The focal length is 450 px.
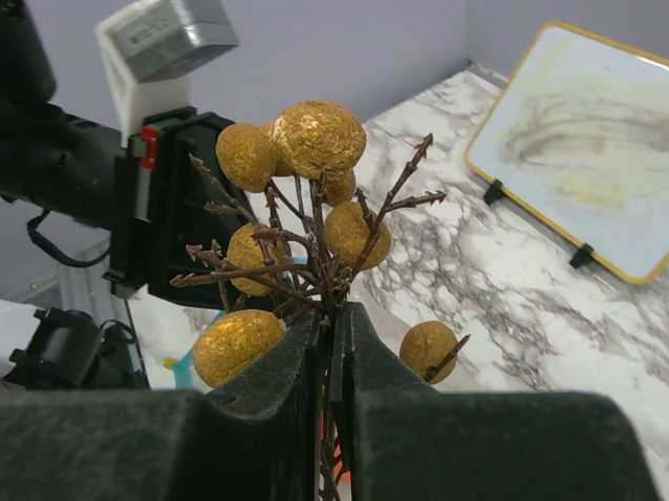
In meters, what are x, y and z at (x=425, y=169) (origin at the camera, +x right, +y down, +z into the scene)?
(0.142, -0.125, 0.694)

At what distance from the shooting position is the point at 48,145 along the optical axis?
24.0 centimetres

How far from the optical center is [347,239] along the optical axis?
0.14 m

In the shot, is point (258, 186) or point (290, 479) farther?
point (258, 186)

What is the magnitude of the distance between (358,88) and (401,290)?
1.380 feet

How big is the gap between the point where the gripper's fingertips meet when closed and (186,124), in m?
0.13

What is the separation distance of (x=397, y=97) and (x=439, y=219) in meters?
0.35

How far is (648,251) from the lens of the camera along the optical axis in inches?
18.09

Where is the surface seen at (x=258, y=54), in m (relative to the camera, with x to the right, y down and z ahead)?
(-0.114, -0.296, 0.690)

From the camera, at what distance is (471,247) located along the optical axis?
22.86 inches

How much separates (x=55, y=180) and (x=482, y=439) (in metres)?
0.27

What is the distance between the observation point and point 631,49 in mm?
487

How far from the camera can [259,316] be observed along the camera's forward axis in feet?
0.37

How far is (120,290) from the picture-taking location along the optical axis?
9.57 inches

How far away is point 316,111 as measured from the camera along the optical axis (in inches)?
4.73

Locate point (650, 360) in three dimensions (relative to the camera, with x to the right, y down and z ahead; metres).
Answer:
(0.321, 0.112, 0.440)

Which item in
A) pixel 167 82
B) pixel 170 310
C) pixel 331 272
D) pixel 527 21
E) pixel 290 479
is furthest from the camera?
pixel 527 21

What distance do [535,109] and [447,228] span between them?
0.619 feet

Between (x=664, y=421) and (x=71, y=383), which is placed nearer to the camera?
(x=664, y=421)

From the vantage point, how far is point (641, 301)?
1.579 feet

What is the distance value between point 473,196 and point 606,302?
22.6 cm

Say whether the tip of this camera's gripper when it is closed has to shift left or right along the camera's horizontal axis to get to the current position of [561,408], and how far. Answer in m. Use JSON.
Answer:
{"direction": "right", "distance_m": 0.016}

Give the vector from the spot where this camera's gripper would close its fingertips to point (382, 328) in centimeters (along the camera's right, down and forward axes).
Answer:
(5.7, 7.4, 39.1)

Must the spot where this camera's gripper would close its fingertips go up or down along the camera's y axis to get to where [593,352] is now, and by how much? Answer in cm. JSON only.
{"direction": "down", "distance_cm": 8.8}

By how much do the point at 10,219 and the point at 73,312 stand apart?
280 mm

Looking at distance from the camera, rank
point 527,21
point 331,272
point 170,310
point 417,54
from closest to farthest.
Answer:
1. point 331,272
2. point 170,310
3. point 527,21
4. point 417,54

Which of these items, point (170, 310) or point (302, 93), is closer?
point (170, 310)
